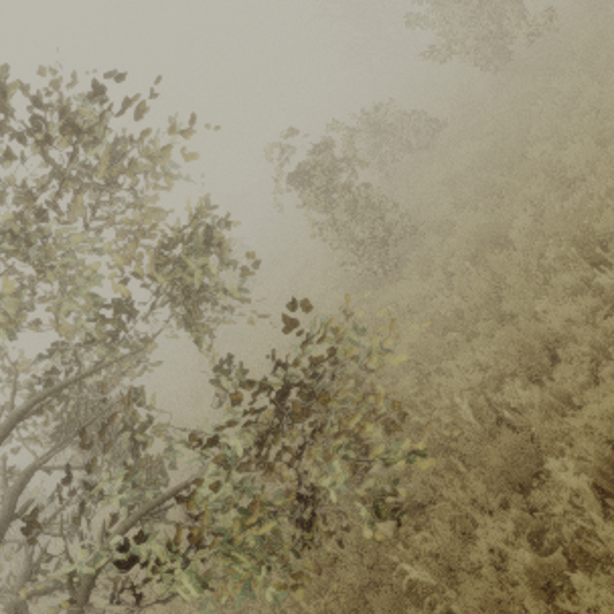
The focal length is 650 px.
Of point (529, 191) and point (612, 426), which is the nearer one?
point (612, 426)

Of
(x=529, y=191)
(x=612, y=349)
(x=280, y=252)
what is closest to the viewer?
(x=612, y=349)

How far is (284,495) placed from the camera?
570 centimetres

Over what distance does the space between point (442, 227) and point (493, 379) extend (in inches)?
221

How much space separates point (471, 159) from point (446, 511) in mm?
9392

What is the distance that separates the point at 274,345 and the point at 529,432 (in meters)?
8.61

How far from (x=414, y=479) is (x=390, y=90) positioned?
30.7m

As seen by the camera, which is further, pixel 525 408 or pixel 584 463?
pixel 525 408

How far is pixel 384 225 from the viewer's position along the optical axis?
38.8ft

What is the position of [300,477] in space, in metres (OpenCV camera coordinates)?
(-0.06, 1.44, 5.42)

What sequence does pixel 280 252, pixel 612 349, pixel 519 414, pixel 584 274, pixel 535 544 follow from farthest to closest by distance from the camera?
pixel 280 252 > pixel 584 274 > pixel 519 414 > pixel 612 349 > pixel 535 544

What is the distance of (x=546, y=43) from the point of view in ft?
49.1

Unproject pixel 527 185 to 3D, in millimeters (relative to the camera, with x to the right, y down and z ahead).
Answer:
(3092, -1698, 9290)

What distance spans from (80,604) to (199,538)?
6.79 feet

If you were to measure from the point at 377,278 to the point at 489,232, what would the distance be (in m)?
3.56

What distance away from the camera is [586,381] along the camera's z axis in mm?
5831

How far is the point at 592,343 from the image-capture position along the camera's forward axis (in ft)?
19.8

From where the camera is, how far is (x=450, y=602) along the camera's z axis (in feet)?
16.7

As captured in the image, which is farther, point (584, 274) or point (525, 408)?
point (584, 274)

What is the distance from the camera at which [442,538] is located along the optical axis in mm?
5034

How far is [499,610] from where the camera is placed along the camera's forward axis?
15.3 feet

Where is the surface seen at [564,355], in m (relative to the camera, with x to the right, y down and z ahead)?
(2.38, 0.46, 6.11)
